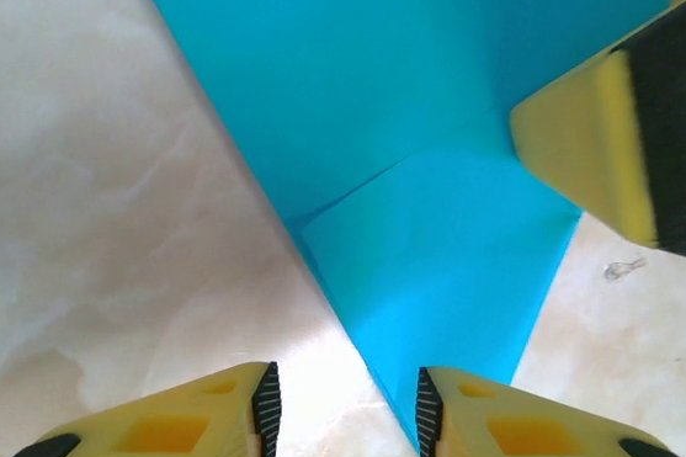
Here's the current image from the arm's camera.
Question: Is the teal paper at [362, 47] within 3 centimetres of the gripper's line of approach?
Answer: no

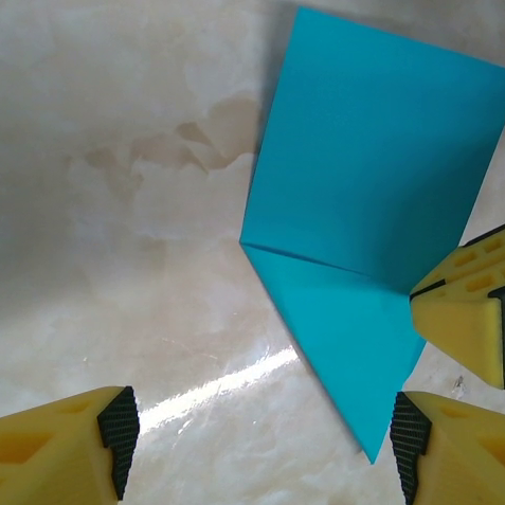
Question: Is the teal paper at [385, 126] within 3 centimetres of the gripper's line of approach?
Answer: no

